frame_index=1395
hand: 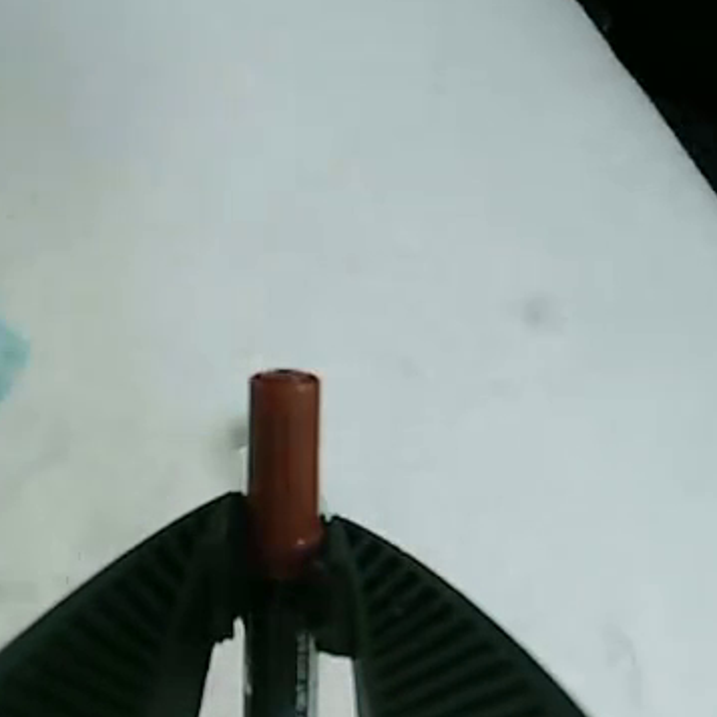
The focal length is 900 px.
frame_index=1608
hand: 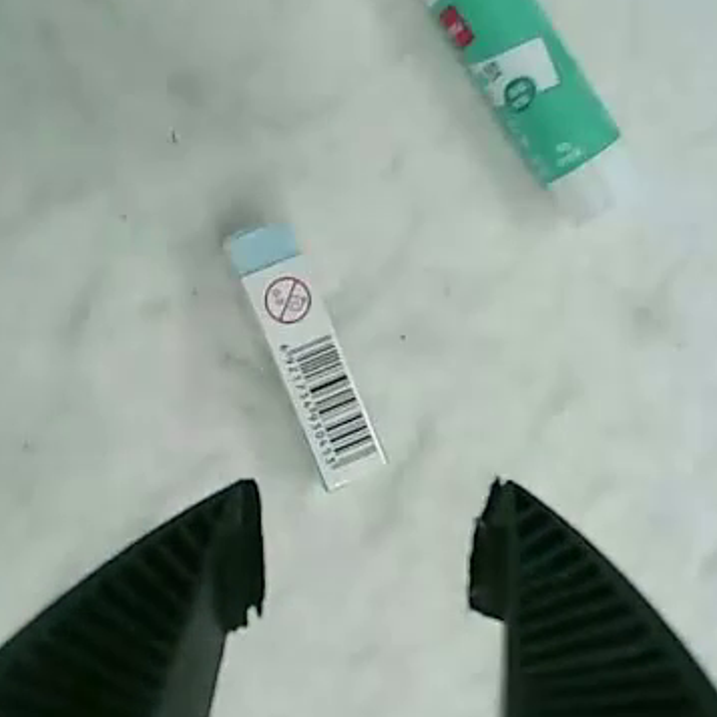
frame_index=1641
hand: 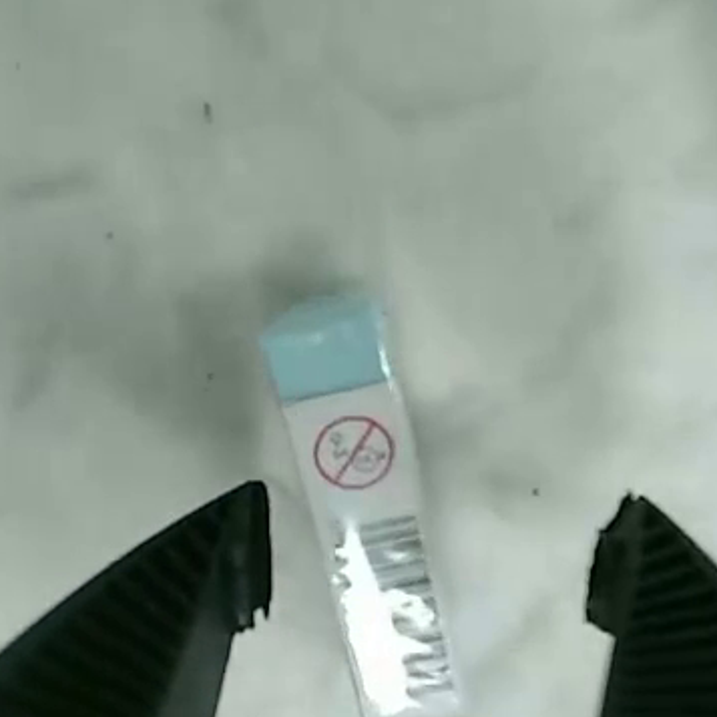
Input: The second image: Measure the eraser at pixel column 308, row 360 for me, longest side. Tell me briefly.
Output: 5.9 centimetres or so.
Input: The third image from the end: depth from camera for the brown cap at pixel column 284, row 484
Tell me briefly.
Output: Around 12.5 centimetres.
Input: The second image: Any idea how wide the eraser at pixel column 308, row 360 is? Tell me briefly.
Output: Maybe 1.5 centimetres.
